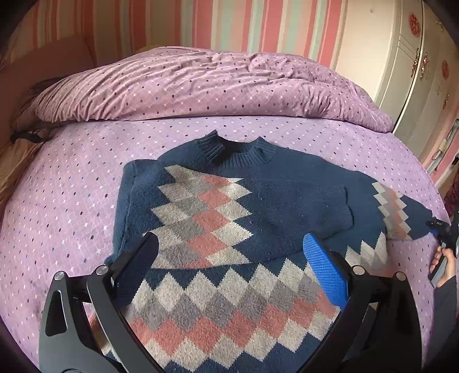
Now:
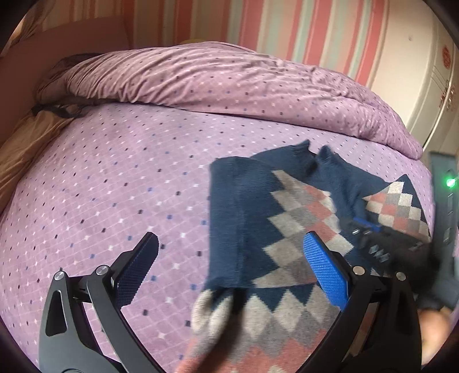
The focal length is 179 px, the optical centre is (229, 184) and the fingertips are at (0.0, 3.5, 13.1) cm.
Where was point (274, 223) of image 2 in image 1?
[156, 213]
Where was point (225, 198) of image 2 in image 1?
[124, 195]
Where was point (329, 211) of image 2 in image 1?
[228, 198]
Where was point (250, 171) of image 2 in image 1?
[146, 170]
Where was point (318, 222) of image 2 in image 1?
[208, 210]
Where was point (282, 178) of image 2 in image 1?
[175, 172]
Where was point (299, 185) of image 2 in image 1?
[197, 176]
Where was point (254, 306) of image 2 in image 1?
[144, 286]
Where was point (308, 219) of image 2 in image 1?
[197, 207]
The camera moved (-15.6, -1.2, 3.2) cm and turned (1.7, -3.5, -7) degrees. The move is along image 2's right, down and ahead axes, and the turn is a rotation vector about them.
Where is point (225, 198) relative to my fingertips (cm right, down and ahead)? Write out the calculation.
Match in image 1: (124, 195)
Lens distortion: too large to triangulate
Depth by eye ≈ 23.9 cm
Right of the camera = (x − centre x) × depth / focal length = (225 − 229) × 23.9 / 179 = -0.5 cm
Down from the camera = (y − centre y) × depth / focal length = (198 − 184) × 23.9 / 179 = 1.9 cm
From the fingertips = (right, down, depth) − fingertips = (-0.5, 1.9, 23.9) − (0.0, 3.5, 13.1) = (-0.5, -1.6, 10.8) cm
Between the fingers? no
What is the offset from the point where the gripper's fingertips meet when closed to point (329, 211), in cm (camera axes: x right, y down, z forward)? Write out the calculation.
Match in image 1: (228, 198)
Lens distortion: too large to triangulate
Depth by eye ≈ 26.0 cm
Right of the camera ≈ 16.6 cm
Down from the camera ≈ 4.5 cm
From the fingertips = (right, down, depth) − fingertips = (16.6, 4.5, 26.0) − (0.0, 3.5, 13.1) = (16.6, 1.0, 12.9) cm
Between the fingers? no
